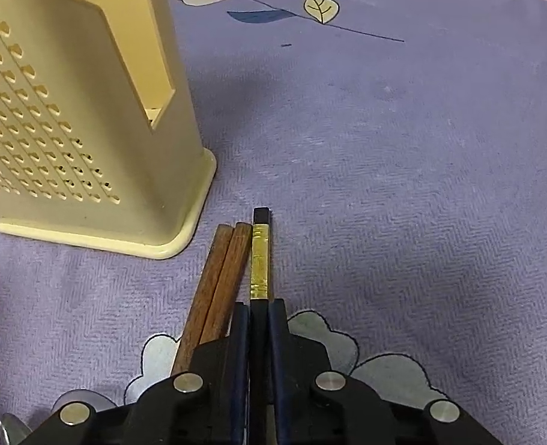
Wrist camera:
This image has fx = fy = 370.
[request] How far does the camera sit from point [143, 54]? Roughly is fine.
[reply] 117mm.
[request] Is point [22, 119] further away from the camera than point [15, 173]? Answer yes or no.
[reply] No.
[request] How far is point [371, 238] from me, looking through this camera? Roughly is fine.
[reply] 143mm.
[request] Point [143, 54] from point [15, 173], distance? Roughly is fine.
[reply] 69mm.
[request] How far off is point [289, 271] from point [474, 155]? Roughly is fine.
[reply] 106mm.
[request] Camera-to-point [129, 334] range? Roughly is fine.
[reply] 132mm.
